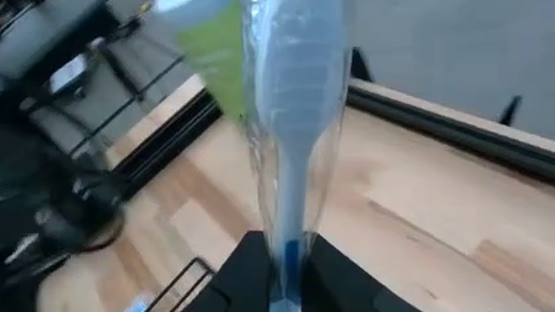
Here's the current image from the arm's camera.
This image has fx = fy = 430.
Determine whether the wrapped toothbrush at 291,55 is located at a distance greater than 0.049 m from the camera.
Yes

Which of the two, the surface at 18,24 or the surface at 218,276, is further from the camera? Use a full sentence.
Of the surface at 18,24 and the surface at 218,276, the one with the larger depth is the surface at 18,24.

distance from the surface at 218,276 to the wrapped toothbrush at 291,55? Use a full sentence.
The straight-line distance between the surface at 218,276 and the wrapped toothbrush at 291,55 is 0.042 m.

